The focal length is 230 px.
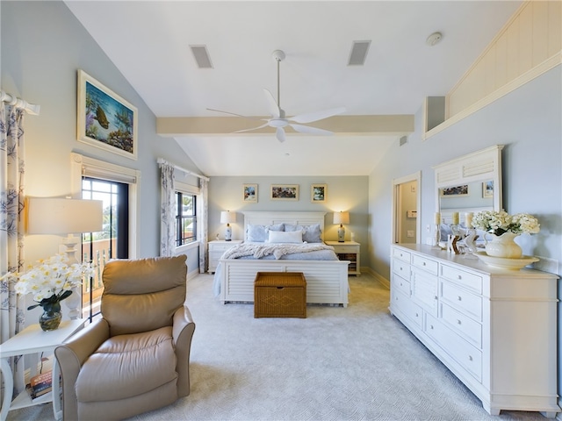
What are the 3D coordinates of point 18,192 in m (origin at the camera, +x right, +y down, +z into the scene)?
(-2.03, -0.14, 1.75)

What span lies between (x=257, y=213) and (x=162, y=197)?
7.98 ft

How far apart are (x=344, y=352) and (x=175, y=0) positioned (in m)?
3.86

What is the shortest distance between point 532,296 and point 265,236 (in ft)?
14.2

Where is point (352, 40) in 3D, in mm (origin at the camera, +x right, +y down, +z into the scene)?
(764, -1814, 2416)

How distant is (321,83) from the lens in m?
2.96

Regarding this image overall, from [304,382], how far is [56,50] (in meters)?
3.79

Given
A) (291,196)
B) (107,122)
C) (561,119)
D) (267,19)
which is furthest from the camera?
(291,196)

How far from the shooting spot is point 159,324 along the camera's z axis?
2074 millimetres

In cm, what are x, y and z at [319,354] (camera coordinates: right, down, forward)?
(40, 151, 237)

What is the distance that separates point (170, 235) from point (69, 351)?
2.55 m

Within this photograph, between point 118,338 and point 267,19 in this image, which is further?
point 267,19

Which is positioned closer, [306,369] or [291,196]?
[306,369]

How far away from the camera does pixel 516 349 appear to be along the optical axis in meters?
1.70

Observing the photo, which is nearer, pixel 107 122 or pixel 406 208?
pixel 107 122

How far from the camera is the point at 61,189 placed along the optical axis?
7.13 feet

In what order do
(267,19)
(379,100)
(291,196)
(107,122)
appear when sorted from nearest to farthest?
(267,19)
(107,122)
(379,100)
(291,196)

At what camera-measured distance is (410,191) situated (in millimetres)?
4434

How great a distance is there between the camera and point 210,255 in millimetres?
5328

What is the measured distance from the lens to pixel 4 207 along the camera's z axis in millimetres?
1666

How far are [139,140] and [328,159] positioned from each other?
3.63 m

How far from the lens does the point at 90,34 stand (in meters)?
2.44

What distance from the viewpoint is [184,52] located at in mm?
2592
